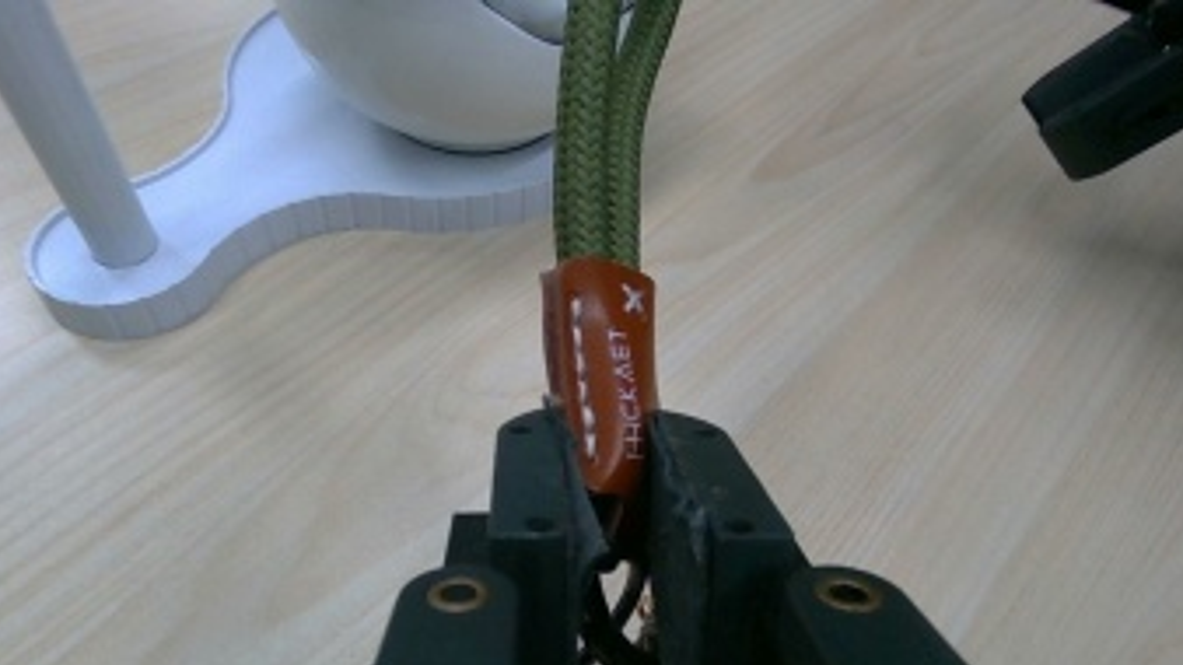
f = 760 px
straight-line distance the white stand at (295, 173) to the tan leather charm at (593, 288): 19.8 cm.
longest extent of the tan leather charm at (593, 288): 3.1 cm.
the tan leather charm at (593, 288) breadth: 1.4 cm.
sensor-to-white stand at (295, 173) distance: 26.1 cm.
